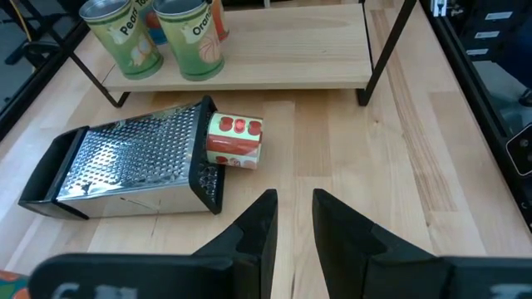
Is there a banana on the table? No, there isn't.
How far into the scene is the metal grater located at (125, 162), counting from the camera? 29.4 cm or so.
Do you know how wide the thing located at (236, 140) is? It measures about 5.9 cm.
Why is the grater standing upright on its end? It isn't upright; the grater is lying on its side on the table.
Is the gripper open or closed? Partly open
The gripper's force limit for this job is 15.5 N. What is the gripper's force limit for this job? The gripper's force limit is 15.5 N.
